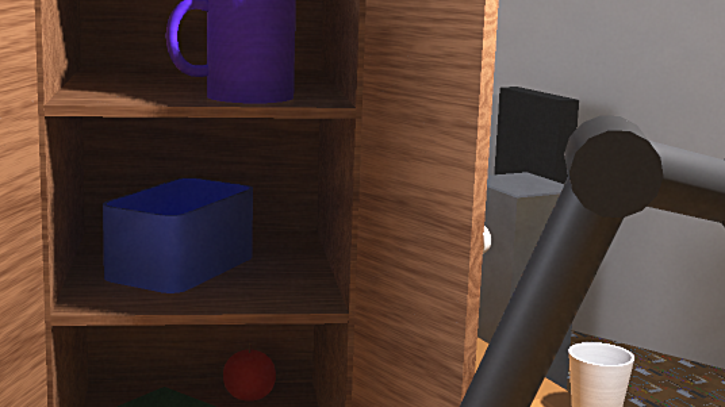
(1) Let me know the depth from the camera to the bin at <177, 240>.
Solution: 975mm
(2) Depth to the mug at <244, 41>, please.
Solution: 903mm
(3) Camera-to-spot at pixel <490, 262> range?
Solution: 2640mm
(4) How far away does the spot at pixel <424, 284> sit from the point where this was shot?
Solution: 877mm
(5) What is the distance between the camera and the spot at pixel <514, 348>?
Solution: 733mm
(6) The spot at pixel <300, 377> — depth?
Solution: 1257mm
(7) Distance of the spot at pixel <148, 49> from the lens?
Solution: 1141mm
